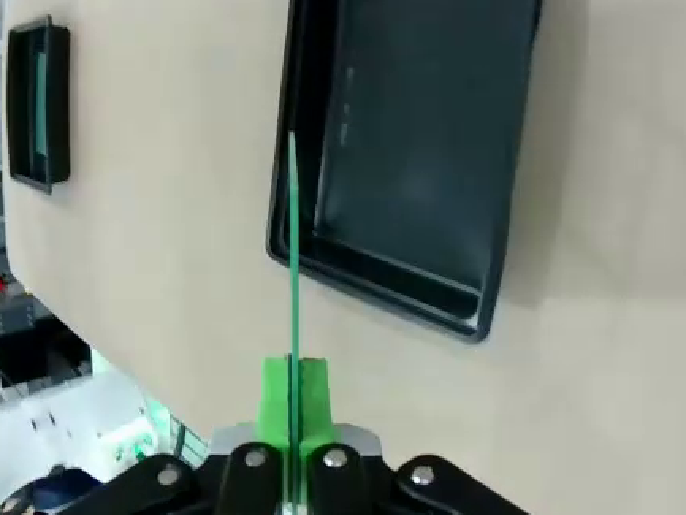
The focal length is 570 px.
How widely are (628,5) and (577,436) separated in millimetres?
199

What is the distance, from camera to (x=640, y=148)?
0.215 metres

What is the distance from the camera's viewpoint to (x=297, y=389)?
0.427 feet

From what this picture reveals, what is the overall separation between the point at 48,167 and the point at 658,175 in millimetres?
540

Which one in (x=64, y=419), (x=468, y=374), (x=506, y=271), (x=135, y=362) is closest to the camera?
(x=506, y=271)

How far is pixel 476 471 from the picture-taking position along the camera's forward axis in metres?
0.296

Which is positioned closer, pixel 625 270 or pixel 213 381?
pixel 625 270

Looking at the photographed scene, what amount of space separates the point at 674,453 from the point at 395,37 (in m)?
0.248

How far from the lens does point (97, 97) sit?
49.0 cm

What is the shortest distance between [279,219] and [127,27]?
26.0 cm

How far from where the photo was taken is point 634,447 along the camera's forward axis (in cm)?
23.5

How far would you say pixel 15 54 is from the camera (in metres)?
0.563

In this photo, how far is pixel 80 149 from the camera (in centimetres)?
53.1

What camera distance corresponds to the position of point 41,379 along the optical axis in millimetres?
2367

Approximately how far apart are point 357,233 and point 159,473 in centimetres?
23.4

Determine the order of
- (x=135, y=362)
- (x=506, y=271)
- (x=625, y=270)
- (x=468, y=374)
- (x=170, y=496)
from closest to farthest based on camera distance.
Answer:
(x=170, y=496)
(x=625, y=270)
(x=506, y=271)
(x=468, y=374)
(x=135, y=362)

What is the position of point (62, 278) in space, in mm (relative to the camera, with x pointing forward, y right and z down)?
(618, -333, 27)

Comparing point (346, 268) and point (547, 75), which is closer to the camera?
point (547, 75)

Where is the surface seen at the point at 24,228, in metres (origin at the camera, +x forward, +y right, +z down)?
(0.686, -0.432, -0.037)

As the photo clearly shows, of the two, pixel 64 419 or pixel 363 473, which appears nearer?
pixel 363 473

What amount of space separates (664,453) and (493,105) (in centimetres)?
18.3

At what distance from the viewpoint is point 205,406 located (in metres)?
0.459

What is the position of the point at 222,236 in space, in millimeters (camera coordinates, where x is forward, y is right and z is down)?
(401, -86, -15)
